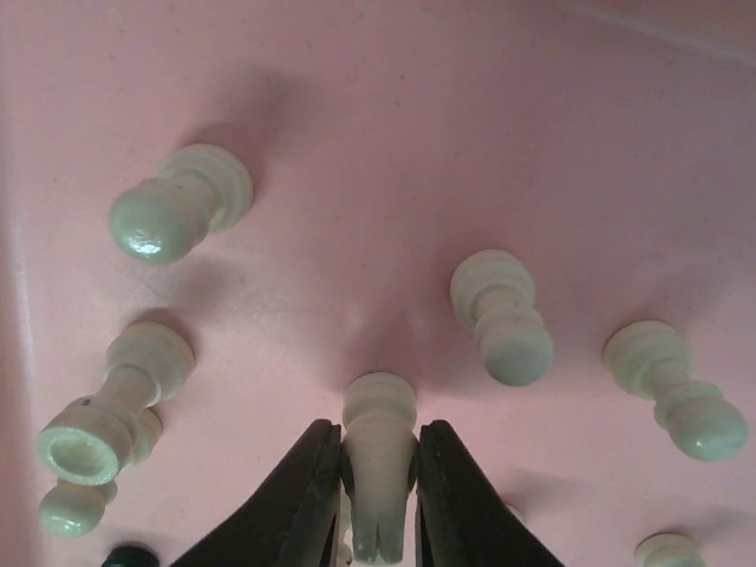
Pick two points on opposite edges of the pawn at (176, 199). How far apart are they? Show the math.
Physical size ≈ 1.1 cm
Edges: (157, 176), (206, 236)
Apparent size = √((206 − 157)² + (236 − 176)²) = 77 px
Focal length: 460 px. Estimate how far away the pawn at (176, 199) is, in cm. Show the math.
Distance from the camera = focal length × physical size ÷ apparent size = 460 × 1.1 ÷ 77 = 6.6 cm
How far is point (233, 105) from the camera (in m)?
0.080
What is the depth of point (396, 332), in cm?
9.9
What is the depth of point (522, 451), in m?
0.114
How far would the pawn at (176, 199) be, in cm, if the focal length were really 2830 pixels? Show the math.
Distance from the camera = focal length × physical size ÷ apparent size = 2830 × 1.1 ÷ 77 = 40.4 cm
